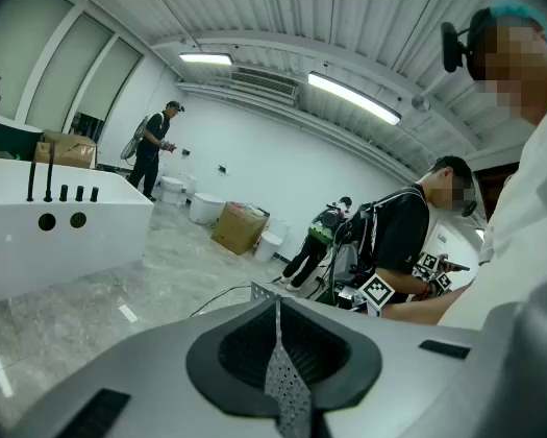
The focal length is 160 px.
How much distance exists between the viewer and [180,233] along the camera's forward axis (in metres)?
2.105

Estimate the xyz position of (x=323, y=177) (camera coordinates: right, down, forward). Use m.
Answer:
(0.973, -0.811, 2.936)

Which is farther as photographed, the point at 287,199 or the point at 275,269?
the point at 287,199

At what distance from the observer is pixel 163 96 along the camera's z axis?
2829 mm

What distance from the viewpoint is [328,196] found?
116.12 inches

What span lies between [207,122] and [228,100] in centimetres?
70.0

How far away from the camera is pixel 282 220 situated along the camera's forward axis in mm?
3116

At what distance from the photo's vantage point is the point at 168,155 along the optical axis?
3.451 meters

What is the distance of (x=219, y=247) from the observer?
234.9 cm

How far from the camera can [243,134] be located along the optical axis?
3.127 metres

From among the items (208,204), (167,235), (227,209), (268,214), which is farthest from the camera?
(268,214)

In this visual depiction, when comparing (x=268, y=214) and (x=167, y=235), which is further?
(x=268, y=214)

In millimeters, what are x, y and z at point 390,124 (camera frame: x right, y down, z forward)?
(1803, -1493, 1898)

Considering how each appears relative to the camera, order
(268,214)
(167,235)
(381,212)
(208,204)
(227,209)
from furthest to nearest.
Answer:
1. (268,214)
2. (208,204)
3. (227,209)
4. (167,235)
5. (381,212)

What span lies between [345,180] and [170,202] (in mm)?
3507

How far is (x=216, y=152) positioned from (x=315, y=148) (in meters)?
2.122

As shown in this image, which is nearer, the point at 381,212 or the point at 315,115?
the point at 381,212

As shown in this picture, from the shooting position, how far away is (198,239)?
2223 millimetres

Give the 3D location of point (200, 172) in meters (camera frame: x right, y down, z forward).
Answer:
(-1.659, -1.063, 3.337)

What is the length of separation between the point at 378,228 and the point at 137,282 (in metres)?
1.678

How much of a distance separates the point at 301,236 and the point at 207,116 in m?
3.524

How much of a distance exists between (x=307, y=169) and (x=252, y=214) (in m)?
1.427

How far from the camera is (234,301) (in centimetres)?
142.6
